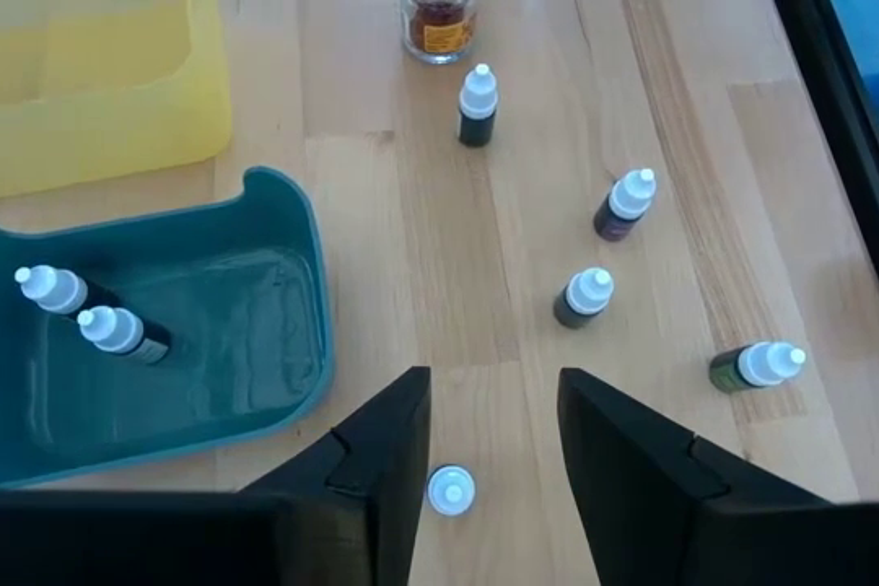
Which sideways direction should the gripper take to stay clear of the teal bin near (61, 409)? right
In this view, is the bottle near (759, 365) located to the left of the fingertips? nope
In the camera frame, which vertical direction should the end effector take to reach the teal bin near (61, 409): down or up? down
